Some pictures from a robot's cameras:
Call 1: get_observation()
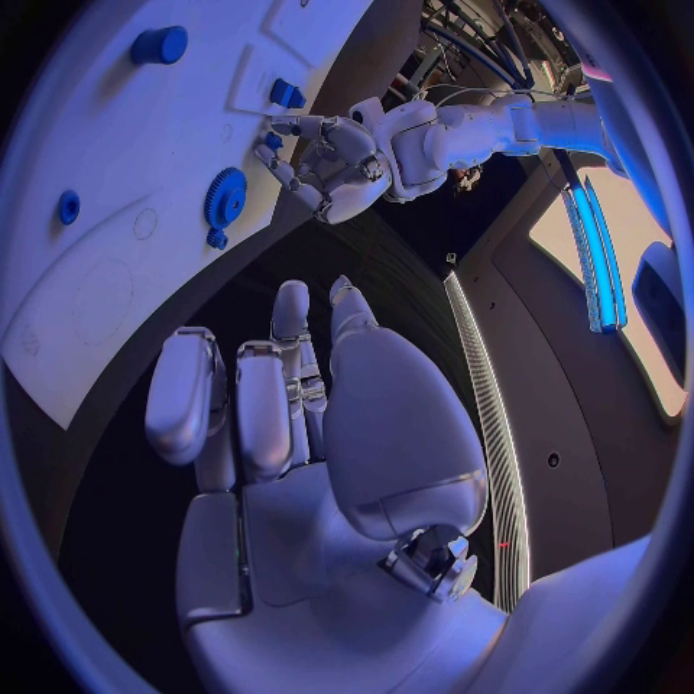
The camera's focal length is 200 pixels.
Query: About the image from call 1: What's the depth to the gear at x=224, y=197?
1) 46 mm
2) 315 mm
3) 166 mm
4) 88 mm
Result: 3) 166 mm
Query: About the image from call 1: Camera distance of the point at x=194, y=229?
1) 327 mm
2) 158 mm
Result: 2) 158 mm
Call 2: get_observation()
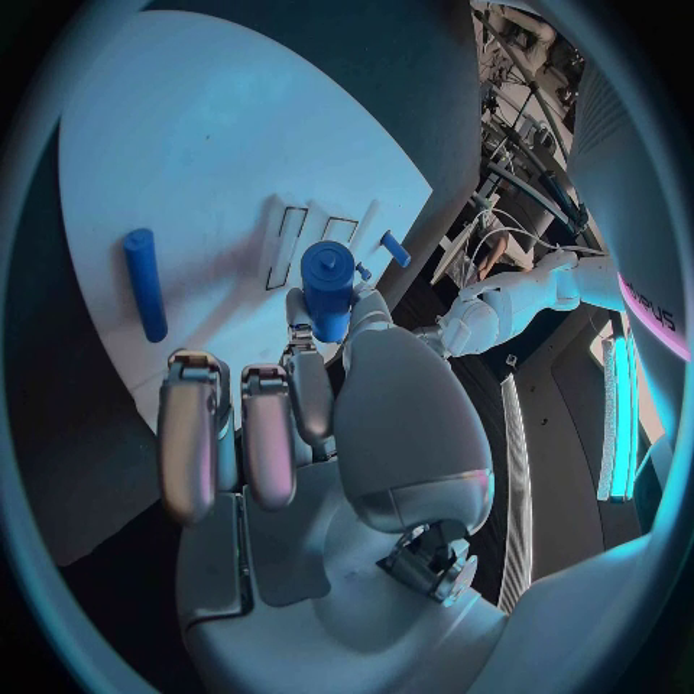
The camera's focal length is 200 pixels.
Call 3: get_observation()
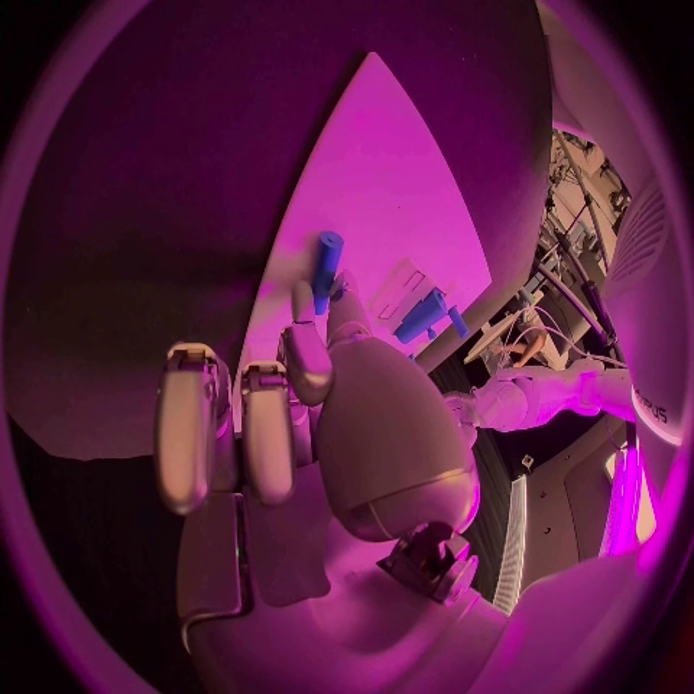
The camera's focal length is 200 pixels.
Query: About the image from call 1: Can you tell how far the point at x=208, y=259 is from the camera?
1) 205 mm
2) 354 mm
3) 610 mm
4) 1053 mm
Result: 1) 205 mm
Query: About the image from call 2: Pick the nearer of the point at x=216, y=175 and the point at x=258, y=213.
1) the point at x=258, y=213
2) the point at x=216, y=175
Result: 2) the point at x=216, y=175
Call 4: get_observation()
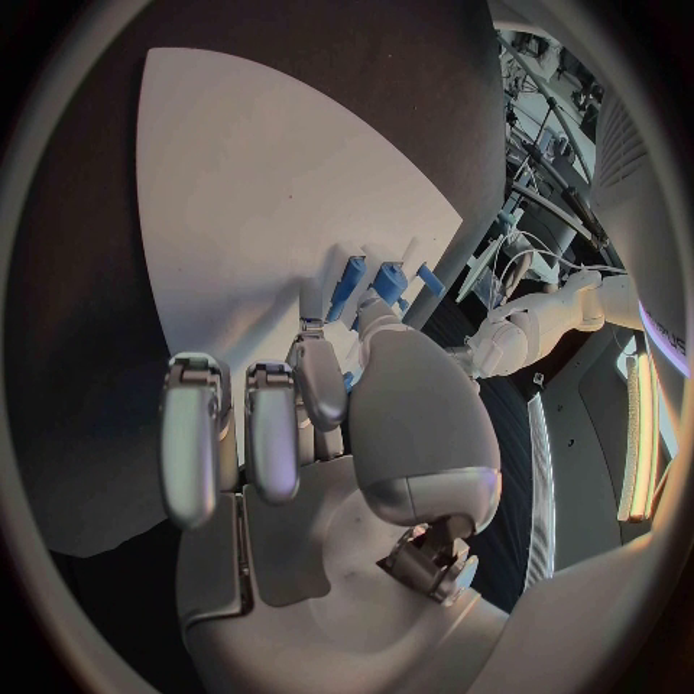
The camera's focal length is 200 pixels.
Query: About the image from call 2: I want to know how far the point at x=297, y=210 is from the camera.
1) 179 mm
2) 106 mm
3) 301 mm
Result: 2) 106 mm
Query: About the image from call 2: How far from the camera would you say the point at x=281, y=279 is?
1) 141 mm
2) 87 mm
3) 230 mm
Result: 1) 141 mm
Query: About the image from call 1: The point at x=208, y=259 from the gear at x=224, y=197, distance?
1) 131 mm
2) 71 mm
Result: 2) 71 mm
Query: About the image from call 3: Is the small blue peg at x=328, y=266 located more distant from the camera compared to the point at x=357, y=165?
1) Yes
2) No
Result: 1) Yes
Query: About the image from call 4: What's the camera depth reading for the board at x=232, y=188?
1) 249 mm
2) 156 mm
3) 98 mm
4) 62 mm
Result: 4) 62 mm
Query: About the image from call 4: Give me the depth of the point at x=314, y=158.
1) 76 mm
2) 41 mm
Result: 1) 76 mm
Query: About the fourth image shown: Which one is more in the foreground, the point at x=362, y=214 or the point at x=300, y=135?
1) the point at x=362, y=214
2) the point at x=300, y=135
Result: 2) the point at x=300, y=135
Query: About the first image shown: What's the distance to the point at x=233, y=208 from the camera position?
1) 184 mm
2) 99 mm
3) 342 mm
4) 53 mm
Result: 1) 184 mm
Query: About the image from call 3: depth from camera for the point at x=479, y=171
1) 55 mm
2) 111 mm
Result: 2) 111 mm
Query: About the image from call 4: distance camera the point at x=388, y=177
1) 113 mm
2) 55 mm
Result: 1) 113 mm
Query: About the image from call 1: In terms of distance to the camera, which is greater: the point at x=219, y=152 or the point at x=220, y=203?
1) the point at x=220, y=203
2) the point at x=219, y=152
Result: 1) the point at x=220, y=203
